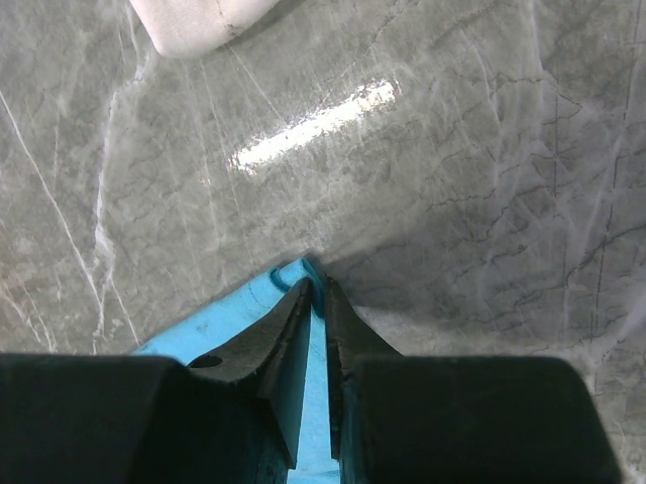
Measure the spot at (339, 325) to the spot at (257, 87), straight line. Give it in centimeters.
Approx. 8.2 cm.

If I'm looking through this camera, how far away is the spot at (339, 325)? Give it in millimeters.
Approx. 99 mm.

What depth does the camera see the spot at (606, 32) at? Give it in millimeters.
Approx. 88 mm.

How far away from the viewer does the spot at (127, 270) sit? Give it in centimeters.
Approx. 20.3 cm.

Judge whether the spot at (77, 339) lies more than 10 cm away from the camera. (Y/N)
Y.

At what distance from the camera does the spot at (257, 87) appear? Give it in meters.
Approx. 0.129 m.

